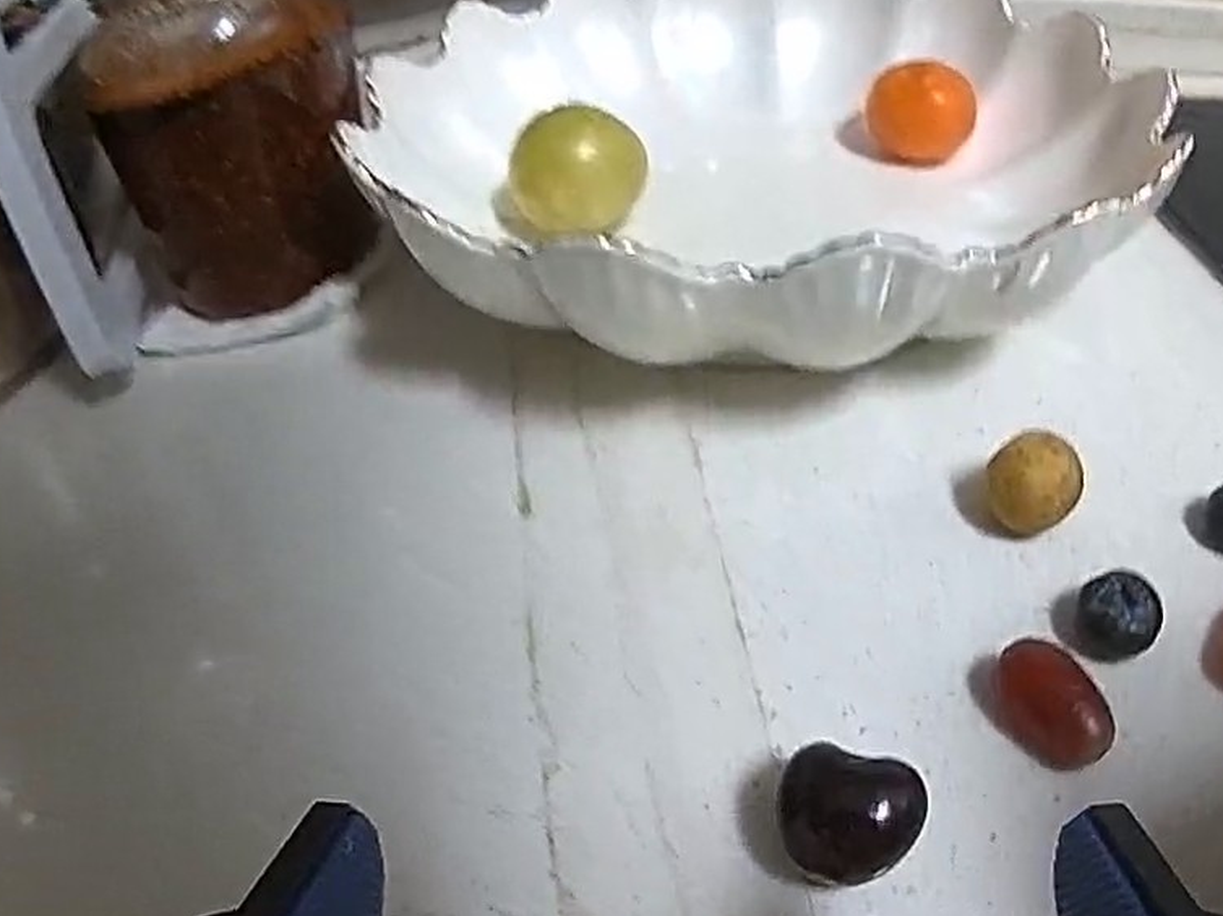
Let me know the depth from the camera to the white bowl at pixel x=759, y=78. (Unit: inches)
16.3 in
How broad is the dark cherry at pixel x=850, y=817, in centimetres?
2.7 cm
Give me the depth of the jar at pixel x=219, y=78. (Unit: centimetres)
26.5 cm
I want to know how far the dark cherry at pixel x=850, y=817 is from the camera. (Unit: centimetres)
17.9 cm
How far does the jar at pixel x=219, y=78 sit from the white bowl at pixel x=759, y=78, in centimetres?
24.0 cm
